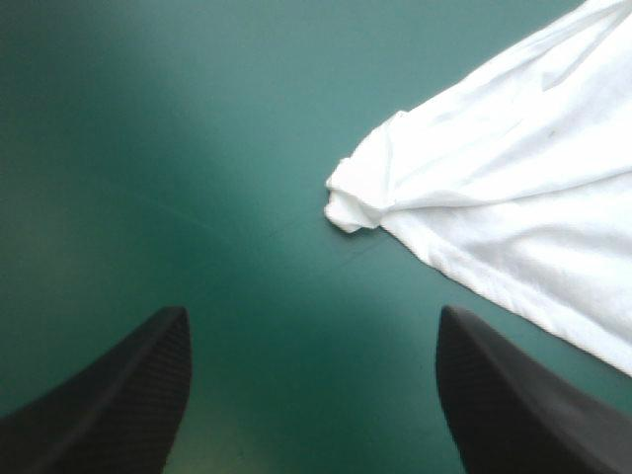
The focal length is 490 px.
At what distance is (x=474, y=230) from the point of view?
311 mm

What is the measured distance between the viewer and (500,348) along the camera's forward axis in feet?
0.31

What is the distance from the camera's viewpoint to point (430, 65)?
34.0 cm

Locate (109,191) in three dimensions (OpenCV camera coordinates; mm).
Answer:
(-143, -15, 347)

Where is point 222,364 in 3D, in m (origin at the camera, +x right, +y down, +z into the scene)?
(-0.057, 0.098, 0.315)

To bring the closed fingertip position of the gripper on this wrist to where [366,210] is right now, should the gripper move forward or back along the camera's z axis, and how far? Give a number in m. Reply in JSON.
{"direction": "forward", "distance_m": 0.198}

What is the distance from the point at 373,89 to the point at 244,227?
132 mm

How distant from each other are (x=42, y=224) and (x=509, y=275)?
1.035 ft

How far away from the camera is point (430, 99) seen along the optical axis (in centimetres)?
33.4

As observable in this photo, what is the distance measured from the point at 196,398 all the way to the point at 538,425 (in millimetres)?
278

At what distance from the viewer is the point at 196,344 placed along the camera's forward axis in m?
0.32

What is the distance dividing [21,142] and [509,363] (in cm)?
37.8

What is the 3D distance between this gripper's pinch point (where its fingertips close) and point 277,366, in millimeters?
205

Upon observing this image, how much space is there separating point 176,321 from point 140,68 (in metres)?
0.30

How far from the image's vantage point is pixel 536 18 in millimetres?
338

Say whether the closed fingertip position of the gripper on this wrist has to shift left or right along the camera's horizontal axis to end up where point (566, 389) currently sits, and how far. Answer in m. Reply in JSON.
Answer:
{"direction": "right", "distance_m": 0.040}

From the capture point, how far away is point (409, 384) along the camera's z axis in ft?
0.99

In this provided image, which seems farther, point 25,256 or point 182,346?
point 25,256

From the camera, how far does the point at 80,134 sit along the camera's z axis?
0.36 m

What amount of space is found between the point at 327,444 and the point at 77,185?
244 millimetres

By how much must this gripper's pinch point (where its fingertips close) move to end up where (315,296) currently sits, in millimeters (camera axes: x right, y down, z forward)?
(1, 23, 198)

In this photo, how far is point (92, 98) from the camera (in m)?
0.36

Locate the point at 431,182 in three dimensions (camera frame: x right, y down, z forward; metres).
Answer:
(0.078, -0.020, 0.320)

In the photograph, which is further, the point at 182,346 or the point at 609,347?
the point at 609,347
